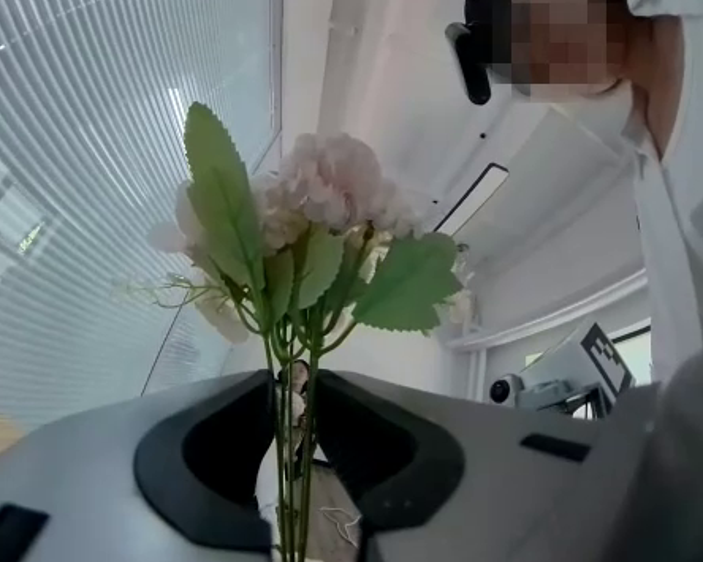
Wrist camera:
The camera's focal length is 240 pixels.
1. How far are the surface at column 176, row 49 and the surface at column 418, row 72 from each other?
Looks like 227.4 cm.
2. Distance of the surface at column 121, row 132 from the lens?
I'd estimate 30.5 cm.
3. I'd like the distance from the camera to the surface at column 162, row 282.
About 64.9 cm.
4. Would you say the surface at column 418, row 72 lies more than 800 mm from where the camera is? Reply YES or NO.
YES
